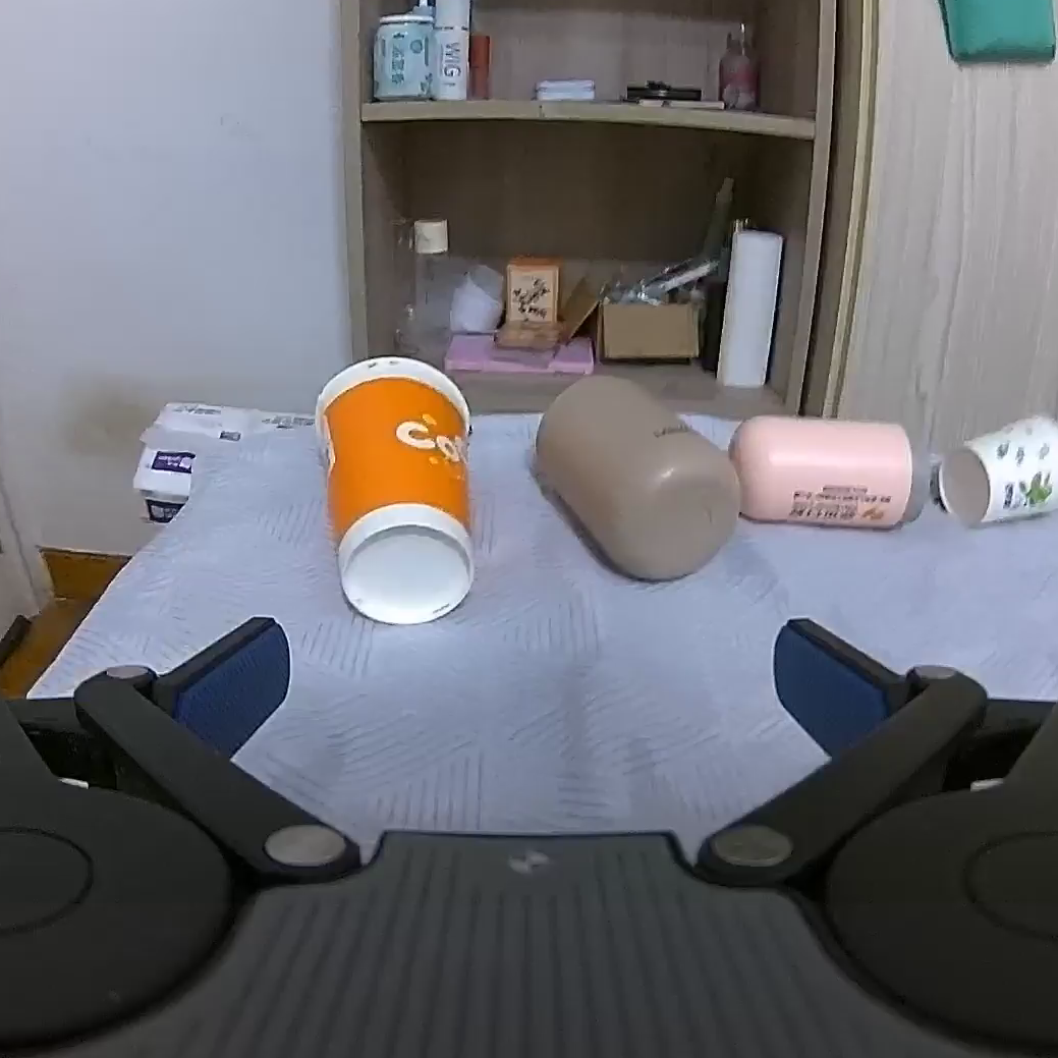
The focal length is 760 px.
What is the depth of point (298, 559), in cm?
38.3
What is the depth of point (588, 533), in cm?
38.5
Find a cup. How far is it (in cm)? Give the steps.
Pixel: (392, 420)
Endpoints: (327, 492), (467, 488)
Size in pixels = sqrt((467 - 327)**2 + (492 - 488)**2) = 140 px
True size ~ 6.7 cm
Distance from the camera = focal length * true size / size in pixels = 760 * 6.7 / 140 = 36.4 cm
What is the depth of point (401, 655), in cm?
32.1
